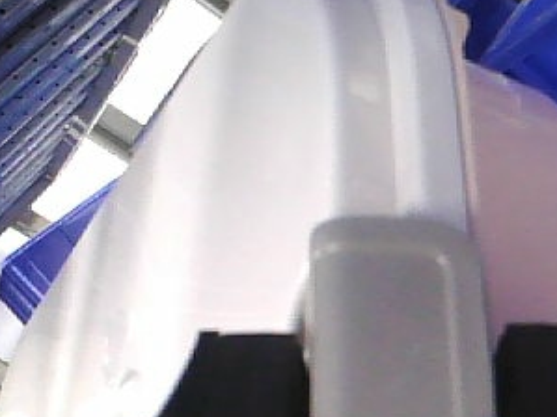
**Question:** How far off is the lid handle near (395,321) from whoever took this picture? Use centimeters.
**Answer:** Maybe 10 centimeters.

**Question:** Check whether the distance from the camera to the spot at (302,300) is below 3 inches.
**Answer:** No

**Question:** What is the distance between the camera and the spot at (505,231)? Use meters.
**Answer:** Roughly 0.16 meters.

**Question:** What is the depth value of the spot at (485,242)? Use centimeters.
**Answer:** Estimated at 16 centimeters.

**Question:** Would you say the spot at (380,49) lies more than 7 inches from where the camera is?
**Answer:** No

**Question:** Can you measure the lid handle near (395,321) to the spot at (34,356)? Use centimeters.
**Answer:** Close to 16 centimeters.

